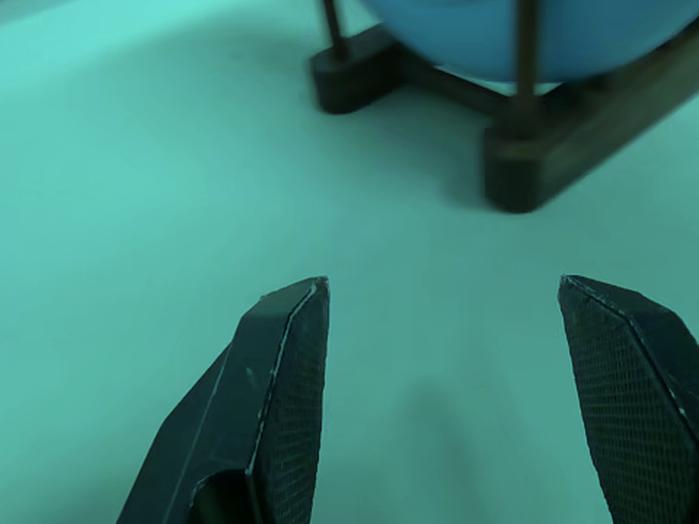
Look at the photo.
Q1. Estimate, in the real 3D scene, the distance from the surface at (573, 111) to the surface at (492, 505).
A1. 12.6 cm

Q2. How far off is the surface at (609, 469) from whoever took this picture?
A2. 8.1 cm

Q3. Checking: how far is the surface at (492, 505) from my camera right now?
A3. 10.2 cm

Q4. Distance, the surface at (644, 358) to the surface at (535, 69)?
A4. 11.0 cm

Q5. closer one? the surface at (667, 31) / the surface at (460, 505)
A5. the surface at (460, 505)

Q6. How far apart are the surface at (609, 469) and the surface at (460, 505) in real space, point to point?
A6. 3.2 cm

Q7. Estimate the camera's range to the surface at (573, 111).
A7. 17.6 cm

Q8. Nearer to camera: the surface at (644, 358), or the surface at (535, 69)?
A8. the surface at (644, 358)

